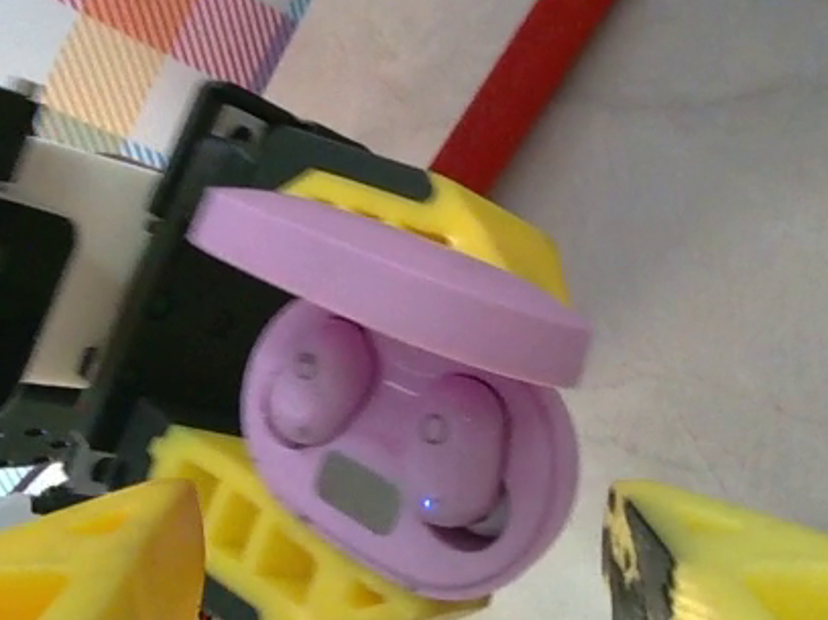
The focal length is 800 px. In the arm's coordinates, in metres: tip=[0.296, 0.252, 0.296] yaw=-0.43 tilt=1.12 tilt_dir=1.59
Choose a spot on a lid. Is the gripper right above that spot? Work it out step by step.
Lid: pixel (379, 279)
Where the gripper would land: (545, 540)
Error right in the image ≈ 0.007 m (measured in the arm's xy plane; from this camera angle, the point appears left of the landing spot)
Error up in the image ≈ 0.025 m
Image right, in the arm's axes = (cos(yaw), sin(yaw)) = (cos(-0.43), sin(-0.43)) = (0.909, -0.417)
Image up, in the arm's axes = (-sin(yaw), cos(yaw)) = (0.417, 0.909)
Move = error right × image right + error up × image up = 0.007 × (0.909, -0.417) + 0.025 × (0.417, 0.909) = (0.017, 0.020) m
Goal = tip + move = (0.296, 0.252) + (0.017, 0.020) = (0.313, 0.272) m
Distance to move = √(0.017² + 0.020²) = 0.026 m
Lined up (within 0.02 m)? 0.026 ≥ 0.02, so no
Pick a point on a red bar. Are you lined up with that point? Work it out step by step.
Red bar: pixel (531, 55)
Where the gripper would land: (545, 540)
Error right in the image ≈ -0.121 m
Error up in the image ≈ 0.288 m
Image right, in the arm's axes = (cos(yaw), sin(yaw)) = (cos(-0.43), sin(-0.43)) = (0.909, -0.417)
Image up, in the arm's axes = (-sin(yaw), cos(yaw)) = (0.417, 0.909)
Move = error right × image right + error up × image up = -0.121 × (0.909, -0.417) + 0.288 × (0.417, 0.909) = (0.010, 0.312) m
Goal = tip + move = (0.296, 0.252) + (0.010, 0.312) = (0.306, 0.564) m
Distance to move = √(0.010² + 0.312²) = 0.312 m
Lined up (within 0.02 m)? 0.312 ≥ 0.02, so no
